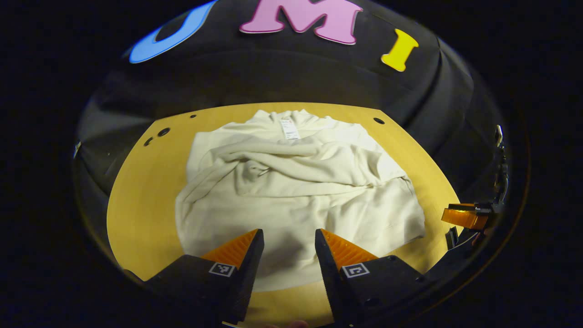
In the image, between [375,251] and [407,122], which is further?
[407,122]

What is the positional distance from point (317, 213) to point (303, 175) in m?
0.075

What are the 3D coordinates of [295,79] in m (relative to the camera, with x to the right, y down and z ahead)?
(0.018, -0.334, 0.412)

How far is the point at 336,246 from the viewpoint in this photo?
0.097 meters

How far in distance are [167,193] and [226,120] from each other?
29.7 cm

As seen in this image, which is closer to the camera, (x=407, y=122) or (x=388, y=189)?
(x=388, y=189)

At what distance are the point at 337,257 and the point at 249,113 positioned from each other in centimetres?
47.7

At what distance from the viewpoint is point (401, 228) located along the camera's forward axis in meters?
0.179

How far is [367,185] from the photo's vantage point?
0.800 ft

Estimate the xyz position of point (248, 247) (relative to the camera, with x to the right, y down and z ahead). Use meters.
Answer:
(-0.034, 0.072, 0.096)

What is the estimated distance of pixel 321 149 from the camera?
268 mm

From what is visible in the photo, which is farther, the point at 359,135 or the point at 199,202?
the point at 359,135

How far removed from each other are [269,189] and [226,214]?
84 mm

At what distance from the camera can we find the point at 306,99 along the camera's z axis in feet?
1.660

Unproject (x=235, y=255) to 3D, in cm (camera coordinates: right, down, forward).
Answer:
(-4.0, 7.2, 8.1)

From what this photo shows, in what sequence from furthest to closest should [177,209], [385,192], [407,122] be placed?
1. [407,122]
2. [385,192]
3. [177,209]

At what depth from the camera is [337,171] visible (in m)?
0.239

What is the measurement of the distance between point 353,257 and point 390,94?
74.4cm

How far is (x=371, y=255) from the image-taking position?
74mm

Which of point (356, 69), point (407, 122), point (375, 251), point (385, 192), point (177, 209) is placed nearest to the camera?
point (375, 251)

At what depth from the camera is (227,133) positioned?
0.342m

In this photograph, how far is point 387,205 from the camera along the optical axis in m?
0.211

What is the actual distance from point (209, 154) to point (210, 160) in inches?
0.62
